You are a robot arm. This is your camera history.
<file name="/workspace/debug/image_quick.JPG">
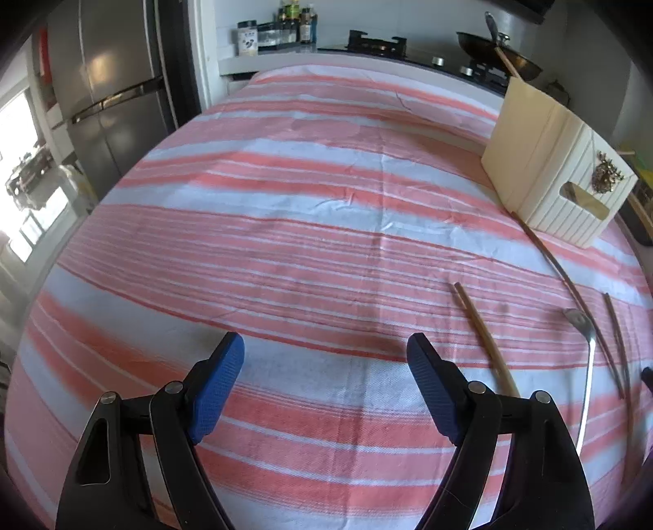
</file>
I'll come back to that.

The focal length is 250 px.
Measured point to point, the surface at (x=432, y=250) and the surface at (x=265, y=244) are 110 mm apart.
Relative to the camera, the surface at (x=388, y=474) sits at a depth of 83 mm.
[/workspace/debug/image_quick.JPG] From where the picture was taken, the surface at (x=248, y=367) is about 112 mm away.
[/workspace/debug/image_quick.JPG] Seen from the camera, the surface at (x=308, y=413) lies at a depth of 101 mm.
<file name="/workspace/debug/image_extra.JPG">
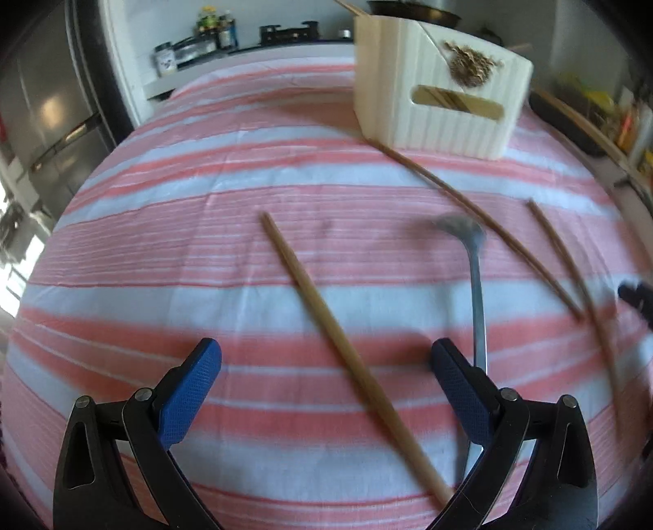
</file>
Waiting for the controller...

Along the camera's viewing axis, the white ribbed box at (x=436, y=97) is 159 mm out.
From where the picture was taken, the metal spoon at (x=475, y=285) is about 126 mm away.
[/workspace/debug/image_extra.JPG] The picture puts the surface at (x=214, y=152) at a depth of 217 mm.
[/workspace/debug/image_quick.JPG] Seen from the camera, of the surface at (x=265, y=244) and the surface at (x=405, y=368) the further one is the surface at (x=265, y=244).
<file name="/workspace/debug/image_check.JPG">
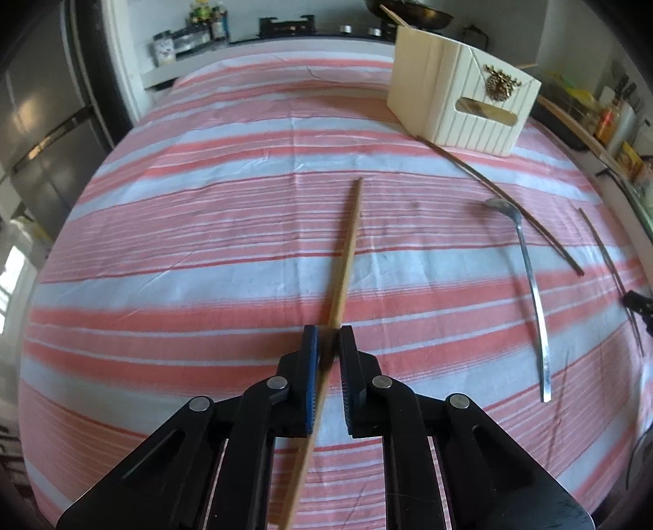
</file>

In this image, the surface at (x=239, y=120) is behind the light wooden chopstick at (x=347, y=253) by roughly 98 mm.
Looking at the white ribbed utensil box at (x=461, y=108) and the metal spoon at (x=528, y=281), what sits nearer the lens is the metal spoon.
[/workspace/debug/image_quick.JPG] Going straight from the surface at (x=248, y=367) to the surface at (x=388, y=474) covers 85 mm.
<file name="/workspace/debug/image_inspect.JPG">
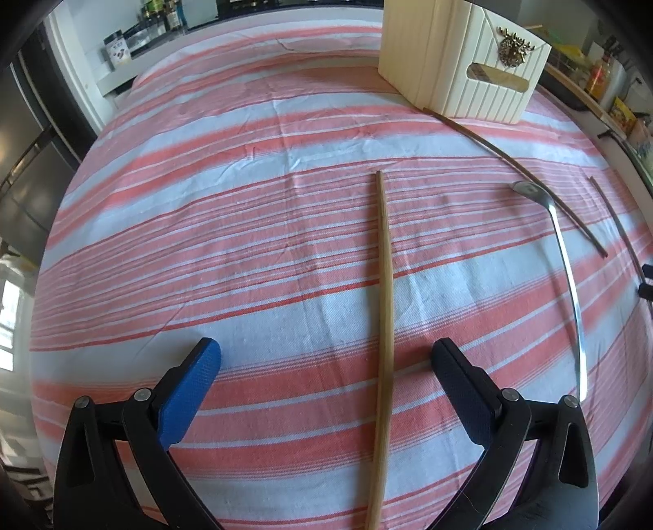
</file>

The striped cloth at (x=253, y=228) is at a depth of 137 mm.
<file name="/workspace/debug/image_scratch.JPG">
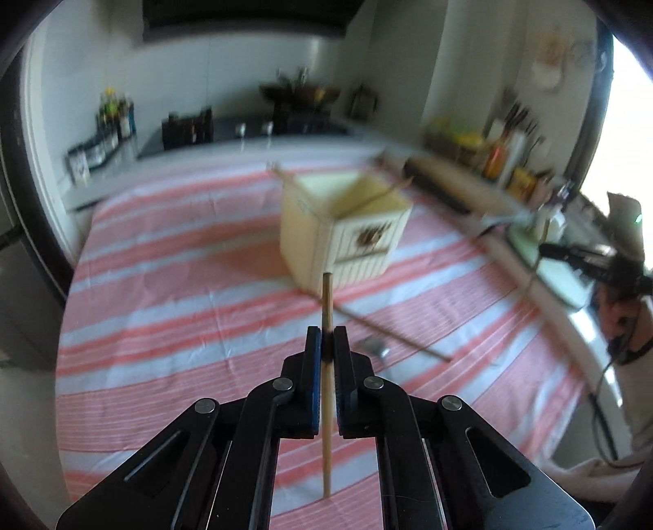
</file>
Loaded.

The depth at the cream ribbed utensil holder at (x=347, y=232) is 300 mm.
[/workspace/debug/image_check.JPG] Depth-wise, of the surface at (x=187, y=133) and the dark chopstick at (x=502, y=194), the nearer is the dark chopstick at (x=502, y=194).
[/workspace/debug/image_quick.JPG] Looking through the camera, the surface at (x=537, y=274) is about 151 mm away.
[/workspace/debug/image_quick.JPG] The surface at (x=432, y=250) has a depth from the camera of 159 mm.
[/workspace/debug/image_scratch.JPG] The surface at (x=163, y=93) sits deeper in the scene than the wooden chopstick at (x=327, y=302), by 579 mm.
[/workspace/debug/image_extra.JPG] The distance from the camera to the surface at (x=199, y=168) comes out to 202 mm.
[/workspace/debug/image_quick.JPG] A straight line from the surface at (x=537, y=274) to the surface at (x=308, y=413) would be 198 mm long.
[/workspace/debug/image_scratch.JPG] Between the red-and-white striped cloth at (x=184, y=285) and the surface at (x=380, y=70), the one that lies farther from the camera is the surface at (x=380, y=70).
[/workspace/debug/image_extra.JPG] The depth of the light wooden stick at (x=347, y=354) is 111 mm.
